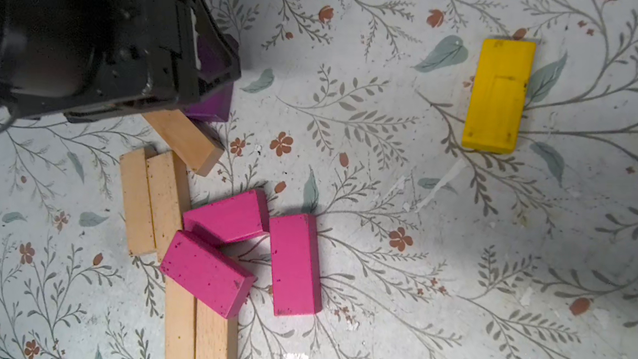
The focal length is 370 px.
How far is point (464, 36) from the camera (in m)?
0.238
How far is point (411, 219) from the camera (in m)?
0.235
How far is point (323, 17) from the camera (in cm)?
26.9
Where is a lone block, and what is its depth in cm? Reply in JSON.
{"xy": [499, 95], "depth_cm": 21.4}
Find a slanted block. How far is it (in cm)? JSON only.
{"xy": [190, 142], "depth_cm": 27.4}
